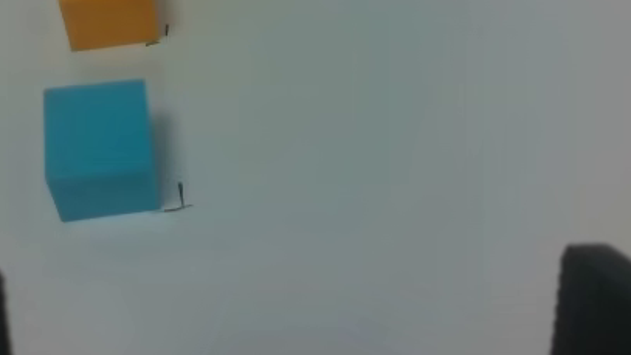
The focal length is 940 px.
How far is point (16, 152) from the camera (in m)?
0.404
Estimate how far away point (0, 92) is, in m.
0.421
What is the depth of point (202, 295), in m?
0.368
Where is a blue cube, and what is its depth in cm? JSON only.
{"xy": [99, 137], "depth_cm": 36.3}
